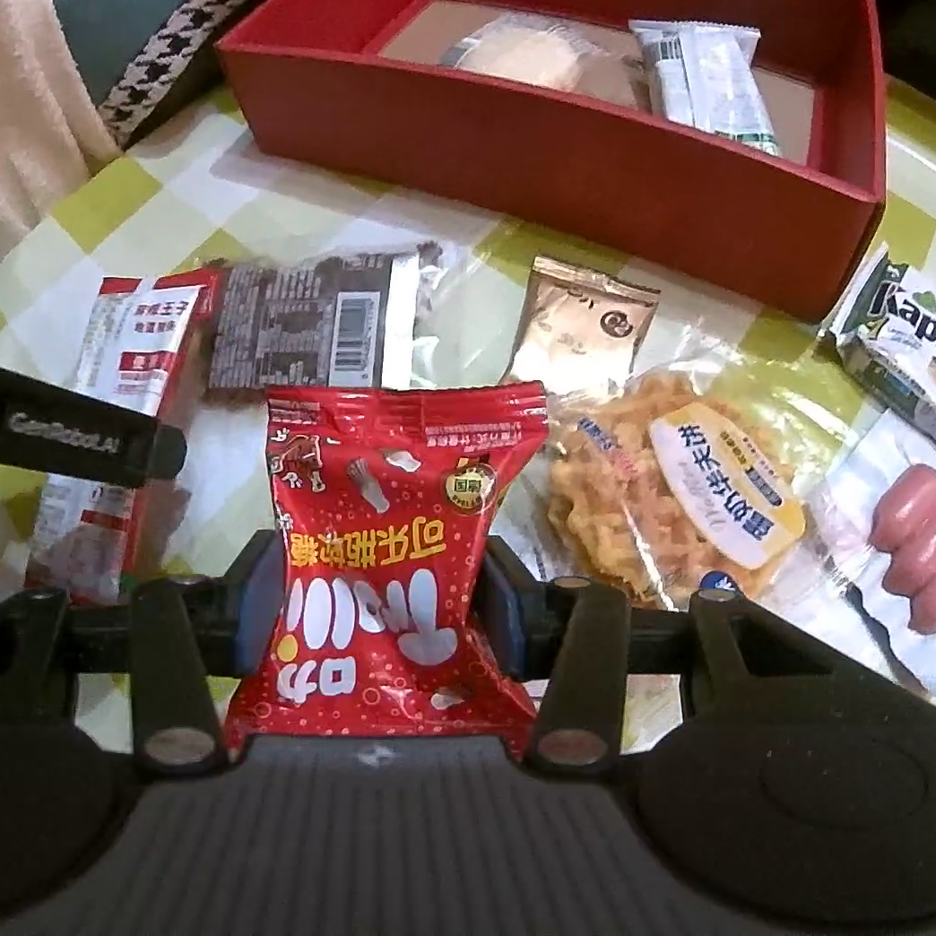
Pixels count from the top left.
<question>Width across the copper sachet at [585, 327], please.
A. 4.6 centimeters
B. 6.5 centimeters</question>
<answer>A.</answer>
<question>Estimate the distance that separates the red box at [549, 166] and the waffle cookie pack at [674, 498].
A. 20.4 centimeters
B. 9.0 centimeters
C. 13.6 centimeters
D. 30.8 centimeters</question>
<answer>C.</answer>
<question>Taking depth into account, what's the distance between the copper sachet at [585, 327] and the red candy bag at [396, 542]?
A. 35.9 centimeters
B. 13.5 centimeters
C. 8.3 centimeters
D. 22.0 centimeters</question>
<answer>B.</answer>
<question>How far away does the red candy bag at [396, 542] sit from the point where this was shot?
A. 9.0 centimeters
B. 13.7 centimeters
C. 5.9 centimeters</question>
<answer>B.</answer>
